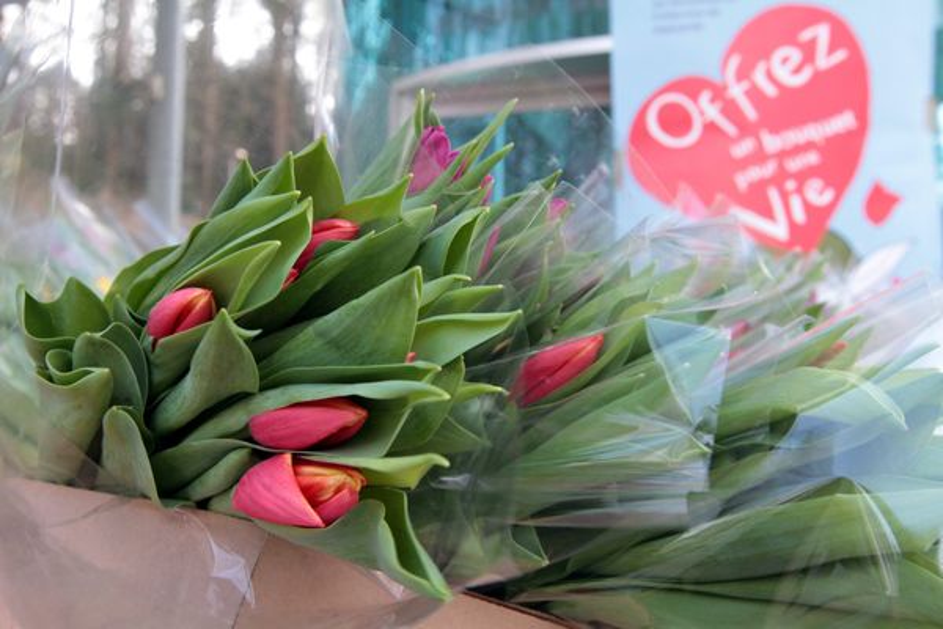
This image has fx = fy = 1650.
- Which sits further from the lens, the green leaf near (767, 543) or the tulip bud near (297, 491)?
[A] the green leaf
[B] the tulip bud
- [A] the green leaf
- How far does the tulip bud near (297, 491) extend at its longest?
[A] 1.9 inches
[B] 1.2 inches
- [A] 1.9 inches
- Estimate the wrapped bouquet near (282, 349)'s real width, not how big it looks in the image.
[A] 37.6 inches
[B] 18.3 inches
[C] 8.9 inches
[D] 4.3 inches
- [C] 8.9 inches
